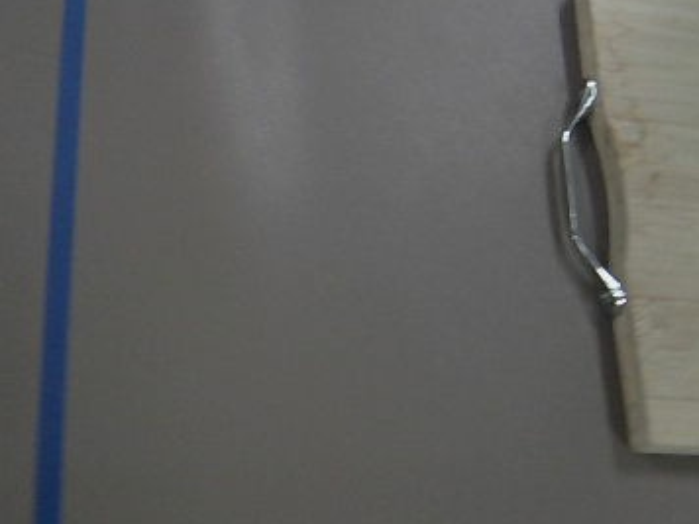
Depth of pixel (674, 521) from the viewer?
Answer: Its depth is about 38 cm.
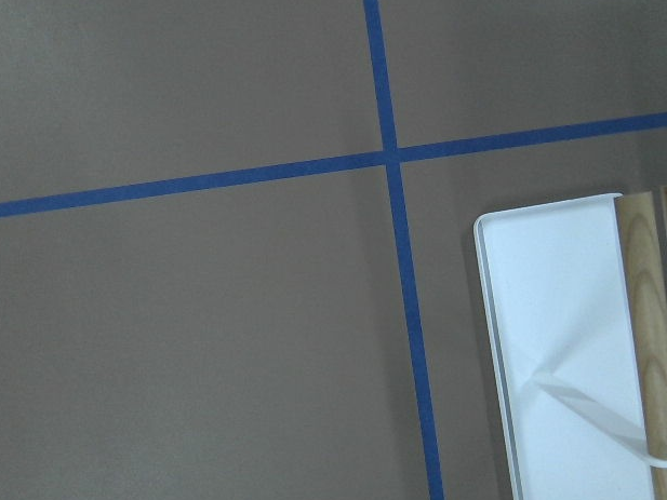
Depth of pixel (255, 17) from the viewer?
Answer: Its depth is about 34 cm.
